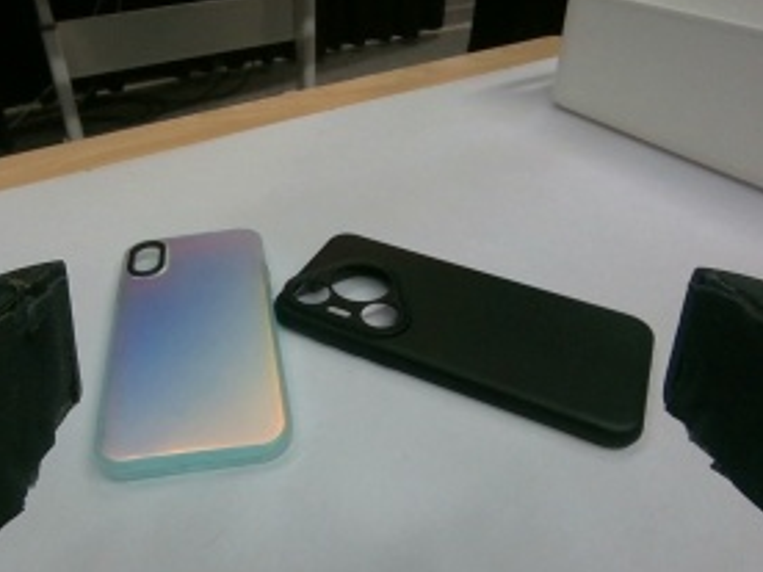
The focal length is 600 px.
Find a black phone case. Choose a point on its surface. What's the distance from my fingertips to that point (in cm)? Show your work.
Where the fingertips would meet: pixel (366, 306), depth ≈ 11.4 cm
Black phone case: pixel (529, 349), depth ≈ 26.0 cm
Ahead = object depth - fingertip depth = 26.0 - 11.4 = 14.6 cm
Right of the fingertips ≈ 8.3 cm
Down from the fingertips ≈ 2.9 cm
Total distance = sqrt(ahead^2 + right^2 + down^2) = sqrt(14.6^2 + 8.3^2 + 2.9^2) = 17.0 cm
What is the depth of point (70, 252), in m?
0.334
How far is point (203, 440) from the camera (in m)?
0.226
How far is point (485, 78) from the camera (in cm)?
55.2
